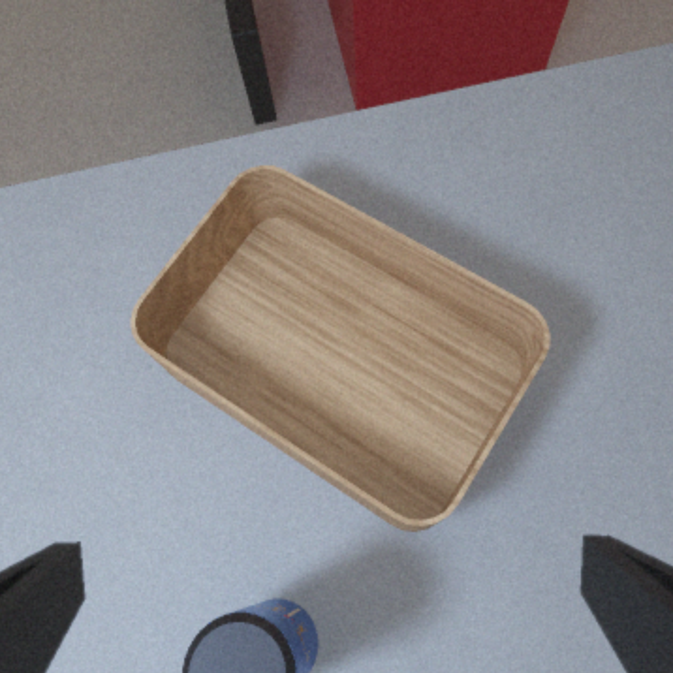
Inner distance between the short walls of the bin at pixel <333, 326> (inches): 9
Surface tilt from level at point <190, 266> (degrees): 90
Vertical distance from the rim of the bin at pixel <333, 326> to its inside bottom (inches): 3
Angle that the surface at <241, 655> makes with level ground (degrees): 0
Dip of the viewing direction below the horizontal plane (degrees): 71
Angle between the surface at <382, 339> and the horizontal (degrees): 0
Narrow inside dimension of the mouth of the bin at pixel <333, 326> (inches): 6
